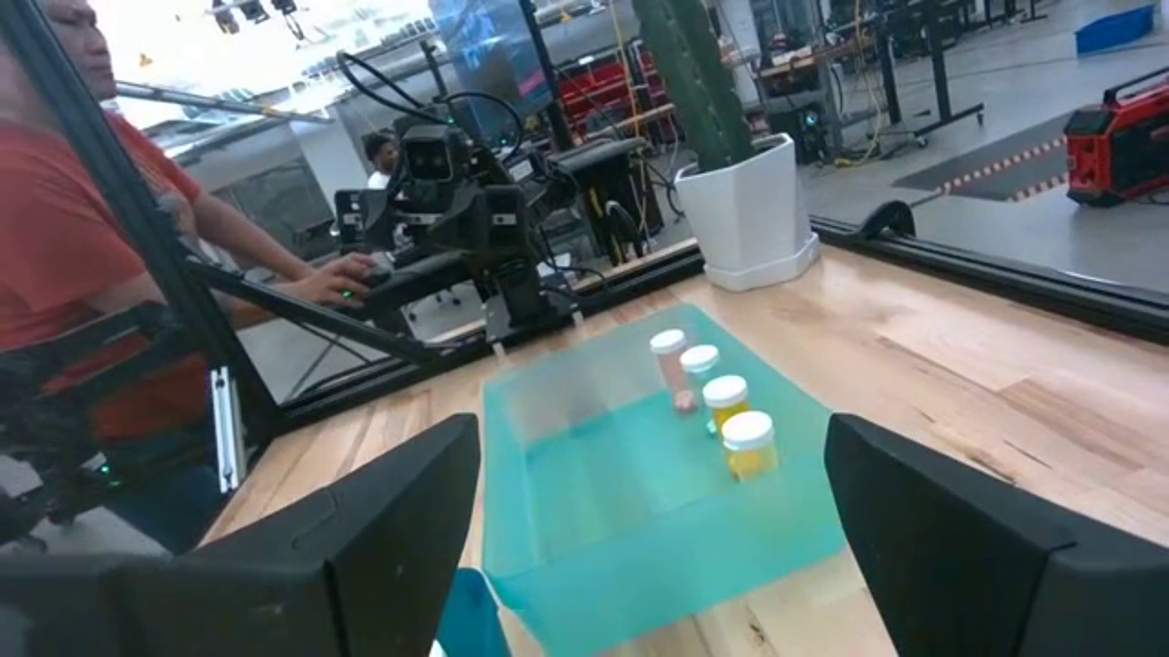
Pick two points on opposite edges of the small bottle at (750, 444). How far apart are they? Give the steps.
Physical size: about 2.4 cm
Opposite edges: (726, 449), (773, 441)
Apparent size = sqrt((773 - 726)^2 + (449 - 441)^2) = 48 px
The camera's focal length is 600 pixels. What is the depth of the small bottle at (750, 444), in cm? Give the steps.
Depth = focal length * physical size / apparent size = 600 * 2.4 / 48 = 30.0 cm
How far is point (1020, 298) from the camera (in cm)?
45.3
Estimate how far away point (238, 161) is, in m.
4.101
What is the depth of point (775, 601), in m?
0.289
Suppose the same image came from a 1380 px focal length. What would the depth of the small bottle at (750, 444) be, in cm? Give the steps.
Depth = focal length * physical size / apparent size = 1380 * 2.4 / 48 = 69.0 cm
